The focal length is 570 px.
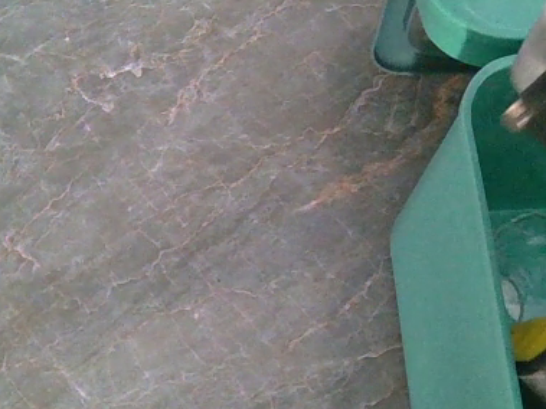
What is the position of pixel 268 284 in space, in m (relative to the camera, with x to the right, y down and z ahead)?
(-0.002, 0.038, 0.270)

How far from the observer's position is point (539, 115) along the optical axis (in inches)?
4.34

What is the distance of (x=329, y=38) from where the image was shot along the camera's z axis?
32.1 cm

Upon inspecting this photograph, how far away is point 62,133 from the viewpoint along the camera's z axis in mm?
296

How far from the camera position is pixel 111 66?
0.311 metres

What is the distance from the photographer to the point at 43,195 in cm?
28.4

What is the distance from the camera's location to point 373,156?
296 millimetres

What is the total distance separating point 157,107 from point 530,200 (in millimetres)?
195

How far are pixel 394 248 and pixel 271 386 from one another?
0.087m

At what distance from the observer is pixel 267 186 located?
28.9 cm

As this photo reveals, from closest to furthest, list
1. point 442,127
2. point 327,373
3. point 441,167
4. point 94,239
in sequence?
point 441,167
point 327,373
point 94,239
point 442,127

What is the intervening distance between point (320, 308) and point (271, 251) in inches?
1.45

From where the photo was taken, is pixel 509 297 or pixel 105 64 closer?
pixel 509 297

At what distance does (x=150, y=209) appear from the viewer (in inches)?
11.14

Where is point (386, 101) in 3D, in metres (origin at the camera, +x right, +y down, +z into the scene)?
(0.062, -0.055, 0.308)

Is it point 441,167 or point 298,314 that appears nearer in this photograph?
point 441,167

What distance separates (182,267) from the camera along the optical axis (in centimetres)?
27.3

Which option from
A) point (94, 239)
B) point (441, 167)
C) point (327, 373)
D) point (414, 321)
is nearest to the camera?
point (441, 167)

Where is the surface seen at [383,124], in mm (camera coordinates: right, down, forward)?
(59, -42, 303)

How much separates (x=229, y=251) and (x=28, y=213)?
9.8 cm

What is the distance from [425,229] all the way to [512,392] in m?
0.085

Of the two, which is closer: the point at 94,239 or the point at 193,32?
the point at 94,239

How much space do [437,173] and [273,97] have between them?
0.133m
